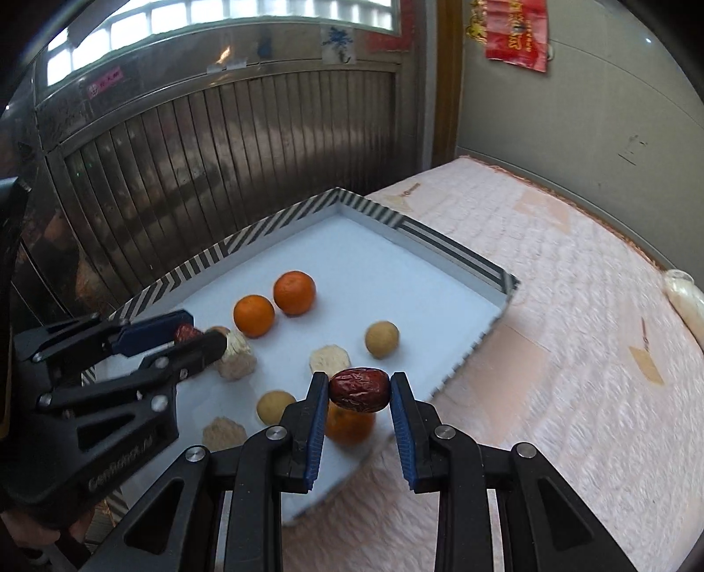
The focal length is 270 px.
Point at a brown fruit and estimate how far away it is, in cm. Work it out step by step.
Location: (363, 390)
Endpoints: (359, 367), (359, 412)
Size in the image = 412 − 367 = 45 px
Physical size ≈ 2.0 cm
Distance = focal length × physical size ÷ size in the image = 270 × 2.0 ÷ 45 = 12.0 cm
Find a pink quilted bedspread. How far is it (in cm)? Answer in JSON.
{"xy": [566, 376], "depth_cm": 16.7}
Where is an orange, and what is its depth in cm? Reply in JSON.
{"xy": [253, 314], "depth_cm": 18.7}
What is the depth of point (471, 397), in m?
0.17
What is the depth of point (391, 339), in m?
0.17
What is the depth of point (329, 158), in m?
0.44
